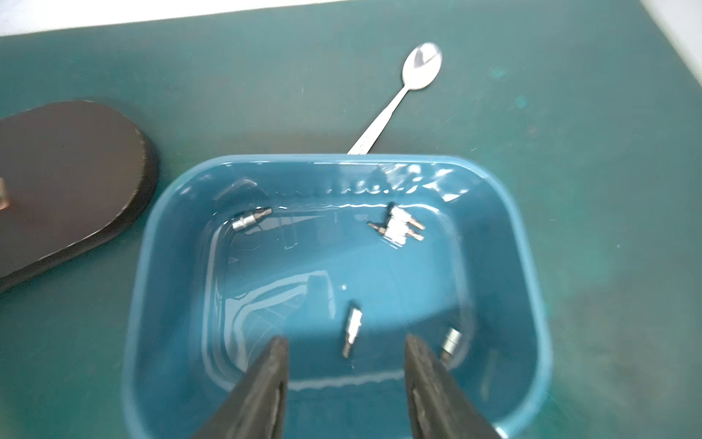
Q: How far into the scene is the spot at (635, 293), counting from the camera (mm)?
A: about 240 mm
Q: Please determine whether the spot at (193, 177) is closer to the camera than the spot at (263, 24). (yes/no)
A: yes
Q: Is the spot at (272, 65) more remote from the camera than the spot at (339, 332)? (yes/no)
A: yes
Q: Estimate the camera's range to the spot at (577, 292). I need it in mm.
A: about 233 mm
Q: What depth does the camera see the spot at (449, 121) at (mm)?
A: about 264 mm
